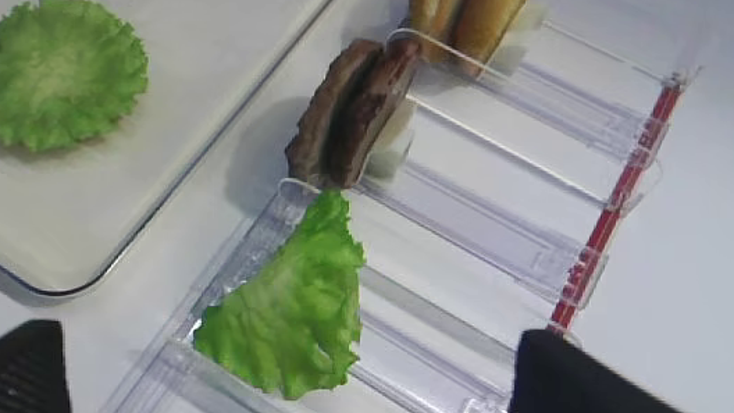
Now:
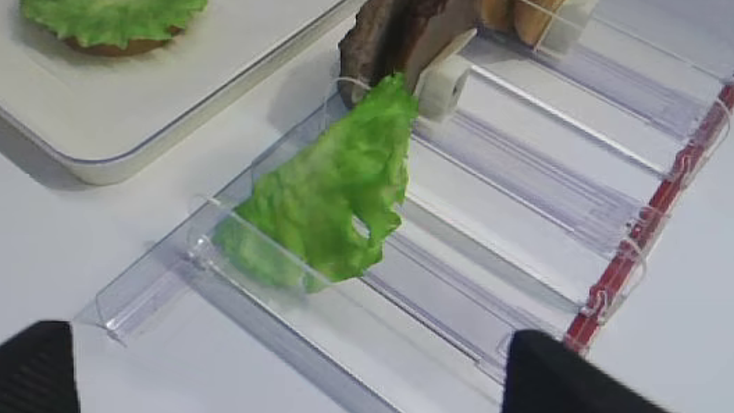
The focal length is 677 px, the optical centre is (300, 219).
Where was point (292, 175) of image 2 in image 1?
[256, 301]
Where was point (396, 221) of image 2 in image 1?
[355, 357]
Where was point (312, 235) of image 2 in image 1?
[281, 352]
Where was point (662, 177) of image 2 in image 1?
[602, 206]
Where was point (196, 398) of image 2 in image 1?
out of view
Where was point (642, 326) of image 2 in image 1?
hidden
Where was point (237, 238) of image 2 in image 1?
[214, 348]
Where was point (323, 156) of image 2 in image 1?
[283, 286]
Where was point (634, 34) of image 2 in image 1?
[575, 35]
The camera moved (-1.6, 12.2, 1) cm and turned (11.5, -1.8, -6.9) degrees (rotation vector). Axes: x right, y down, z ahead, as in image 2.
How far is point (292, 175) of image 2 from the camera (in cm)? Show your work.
In image 1: (256, 301)
Lens distortion: small
Without the rotation = (256, 301) rotated by (-11.5, 1.8, 6.9) degrees = (257, 439)
Shift in y = 439 − 175 = 264 px
Pixels from centre = 439 − 219 = 220 px
Depth = (focal length × move down − pixels from centre × move ahead) / shift = (677 × 12.2 − 220 × 1) / 264 = (8259.4 − 220) / 264 = 8039.4 / 264 = 30.5 cm
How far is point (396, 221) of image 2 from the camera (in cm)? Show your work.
In image 1: (355, 357)
Lens distortion: small
Without the rotation = (355, 357) rotated by (-11.5, 1.8, 6.9) degrees = (354, 514)
Shift in y = 514 − 221 = 293 px
Pixels from centre = 514 − 219 = 295 px
Depth = (focal length × move down − pixels from centre × move ahead) / shift = (677 × 12.2 − 295 × 1) / 293 = (8259.4 − 295) / 293 = 7964.4 / 293 = 27.2 cm
